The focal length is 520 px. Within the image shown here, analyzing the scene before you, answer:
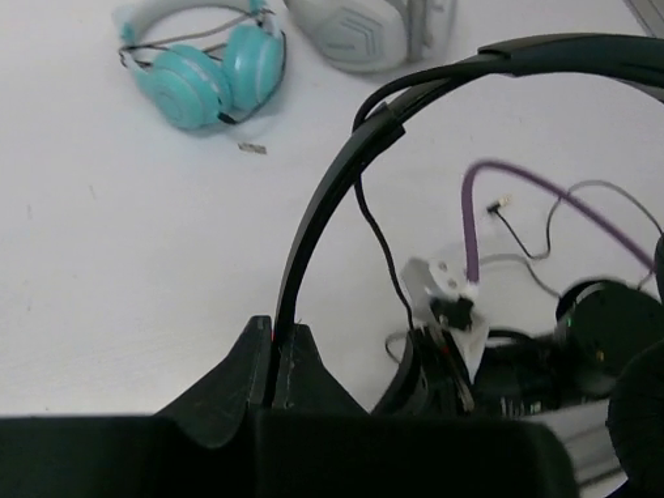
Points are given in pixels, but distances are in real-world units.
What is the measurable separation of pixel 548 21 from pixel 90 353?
0.686 meters

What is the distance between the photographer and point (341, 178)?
113mm

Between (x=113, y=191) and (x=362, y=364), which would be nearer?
(x=362, y=364)

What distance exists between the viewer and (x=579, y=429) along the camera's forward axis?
1.616ft

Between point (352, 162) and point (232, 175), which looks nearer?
point (352, 162)

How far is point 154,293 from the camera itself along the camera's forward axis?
0.487 meters

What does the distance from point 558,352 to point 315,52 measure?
45.3cm

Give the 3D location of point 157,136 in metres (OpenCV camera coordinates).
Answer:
(-0.190, -0.122, 0.555)

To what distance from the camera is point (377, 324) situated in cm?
50.5

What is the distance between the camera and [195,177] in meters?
0.542

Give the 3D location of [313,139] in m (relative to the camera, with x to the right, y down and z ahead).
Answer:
(-0.022, -0.122, 0.580)

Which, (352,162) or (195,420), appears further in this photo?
(352,162)

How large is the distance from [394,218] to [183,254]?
22.2cm

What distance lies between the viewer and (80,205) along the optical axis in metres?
0.511

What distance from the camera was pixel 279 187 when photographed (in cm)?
55.0

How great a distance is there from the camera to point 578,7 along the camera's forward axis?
71.8 cm

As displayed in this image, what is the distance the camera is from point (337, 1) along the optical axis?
54.9cm

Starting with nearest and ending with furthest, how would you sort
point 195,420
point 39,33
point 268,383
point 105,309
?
point 195,420 < point 268,383 < point 105,309 < point 39,33

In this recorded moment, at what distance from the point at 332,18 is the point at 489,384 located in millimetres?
411

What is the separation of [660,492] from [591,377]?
155 millimetres

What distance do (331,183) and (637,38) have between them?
6.5 cm

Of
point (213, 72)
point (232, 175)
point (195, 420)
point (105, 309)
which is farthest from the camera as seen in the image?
point (232, 175)

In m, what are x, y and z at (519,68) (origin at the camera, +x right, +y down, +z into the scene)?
(0.036, -0.034, 0.102)
